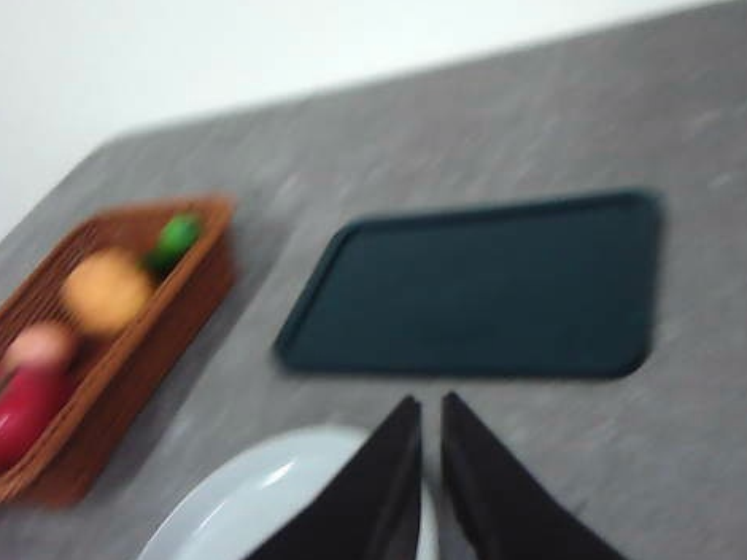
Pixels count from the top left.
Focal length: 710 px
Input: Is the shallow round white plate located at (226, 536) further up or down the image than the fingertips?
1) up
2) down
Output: 2
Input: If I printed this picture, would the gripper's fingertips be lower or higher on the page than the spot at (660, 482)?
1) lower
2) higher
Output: 2
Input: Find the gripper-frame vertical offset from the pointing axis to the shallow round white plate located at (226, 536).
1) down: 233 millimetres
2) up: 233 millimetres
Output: 1
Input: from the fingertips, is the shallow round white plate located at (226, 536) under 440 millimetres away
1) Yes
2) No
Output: 1
